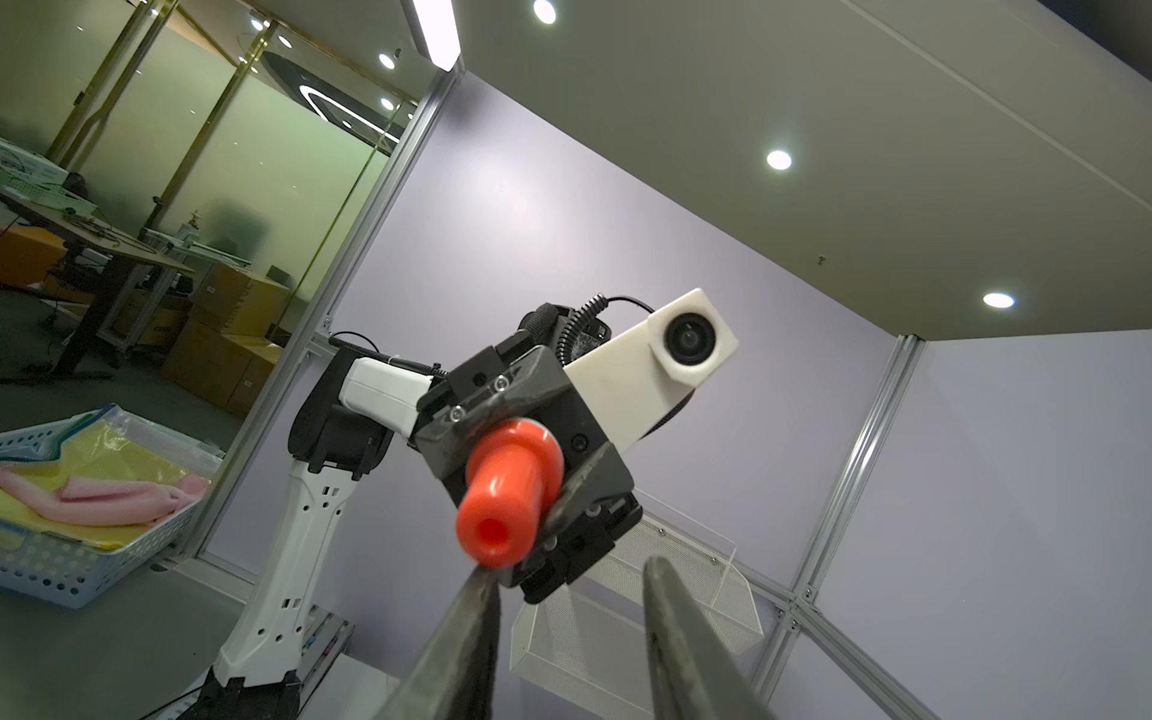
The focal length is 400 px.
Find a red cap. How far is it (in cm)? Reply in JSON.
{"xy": [513, 473], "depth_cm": 9.2}
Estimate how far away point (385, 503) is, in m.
0.726
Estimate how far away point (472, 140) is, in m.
0.744
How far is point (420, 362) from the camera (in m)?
0.729
